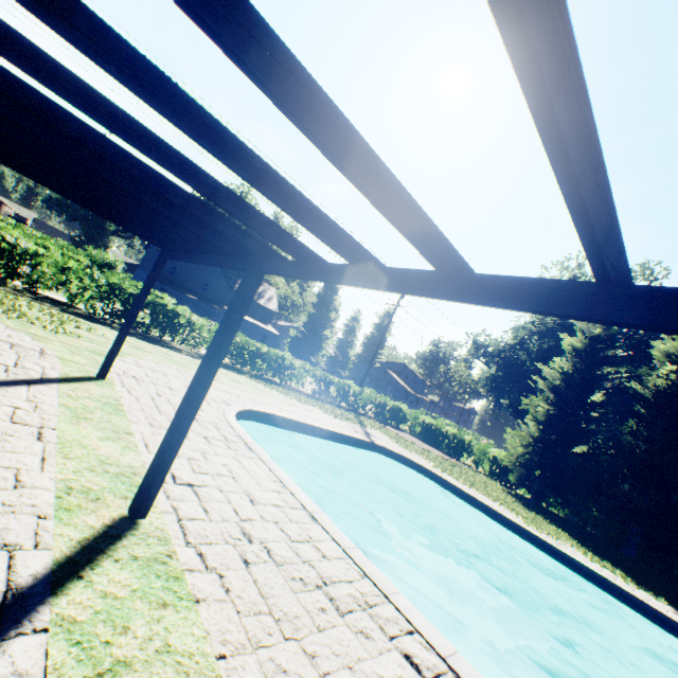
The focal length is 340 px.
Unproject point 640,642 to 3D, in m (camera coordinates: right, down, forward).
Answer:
(8.06, 8.12, 9.07)

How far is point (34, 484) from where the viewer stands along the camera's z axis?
10.9ft

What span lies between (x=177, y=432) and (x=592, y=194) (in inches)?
151

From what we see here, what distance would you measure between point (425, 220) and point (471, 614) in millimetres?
12677

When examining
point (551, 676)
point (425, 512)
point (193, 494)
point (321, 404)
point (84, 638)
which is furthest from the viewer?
point (321, 404)

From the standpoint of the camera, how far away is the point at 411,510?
14.6 m

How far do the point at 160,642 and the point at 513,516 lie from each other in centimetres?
1388

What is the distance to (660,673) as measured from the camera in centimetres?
867

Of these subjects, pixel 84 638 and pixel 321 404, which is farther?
pixel 321 404

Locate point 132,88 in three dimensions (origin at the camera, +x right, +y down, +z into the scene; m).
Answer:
(-0.95, -1.15, 1.56)

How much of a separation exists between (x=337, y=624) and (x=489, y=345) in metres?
39.5

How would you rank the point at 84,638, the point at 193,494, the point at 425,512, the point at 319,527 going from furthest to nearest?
the point at 425,512
the point at 319,527
the point at 193,494
the point at 84,638

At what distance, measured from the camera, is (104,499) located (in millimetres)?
3578

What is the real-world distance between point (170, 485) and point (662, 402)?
20.7m

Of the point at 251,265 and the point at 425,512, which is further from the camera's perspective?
the point at 425,512

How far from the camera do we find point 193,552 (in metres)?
3.40

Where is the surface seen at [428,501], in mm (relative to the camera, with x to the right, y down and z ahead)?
(3769, 6847, 14273)

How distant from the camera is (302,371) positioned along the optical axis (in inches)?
878

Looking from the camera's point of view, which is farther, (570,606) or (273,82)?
(570,606)

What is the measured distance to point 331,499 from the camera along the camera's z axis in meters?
14.1

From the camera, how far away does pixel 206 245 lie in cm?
491

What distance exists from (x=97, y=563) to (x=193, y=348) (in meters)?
15.6

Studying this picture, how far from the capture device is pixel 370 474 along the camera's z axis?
1504cm
